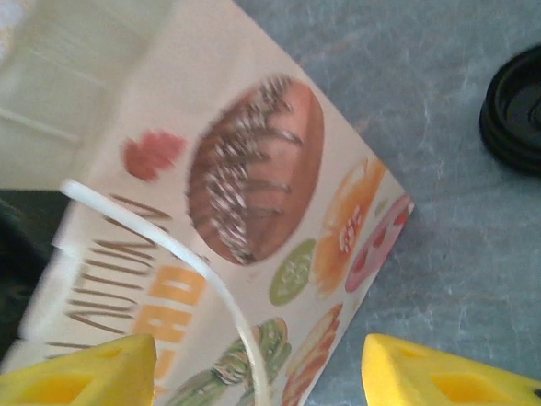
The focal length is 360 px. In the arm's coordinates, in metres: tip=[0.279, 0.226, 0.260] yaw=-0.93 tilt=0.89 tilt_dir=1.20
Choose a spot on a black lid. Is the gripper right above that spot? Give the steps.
Black lid: pixel (515, 110)
Where the gripper would land: (424, 324)
Offset right in the picture: about 0.083 m
Offset up in the picture: about 0.148 m
Picture right, in the arm's axes = (cos(yaw), sin(yaw)) = (cos(-0.93), sin(-0.93)) = (0.598, -0.802)
Picture up, in the arm's axes = (-sin(yaw), cos(yaw)) = (0.802, 0.598)
Move = offset right * picture right + offset up * picture up = 0.083 * (0.598, -0.802) + 0.148 * (0.802, 0.598) = (0.168, 0.022) m
Goal = tip + move = (0.279, 0.226) + (0.168, 0.022) = (0.447, 0.248) m
Length of the move = sqrt(0.168^2 + 0.022^2) = 0.169 m
Lined up (within 0.02 m)? 0.169 >= 0.02, so no
